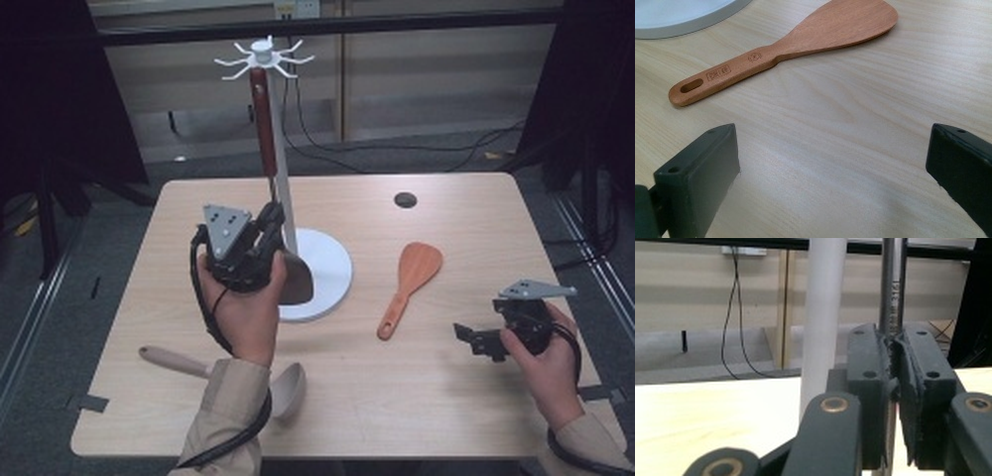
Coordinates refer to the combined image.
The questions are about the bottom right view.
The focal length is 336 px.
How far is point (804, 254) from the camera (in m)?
1.415
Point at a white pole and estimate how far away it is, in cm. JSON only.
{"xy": [828, 262], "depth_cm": 16.8}
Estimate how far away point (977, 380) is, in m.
0.582
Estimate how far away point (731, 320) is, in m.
1.427
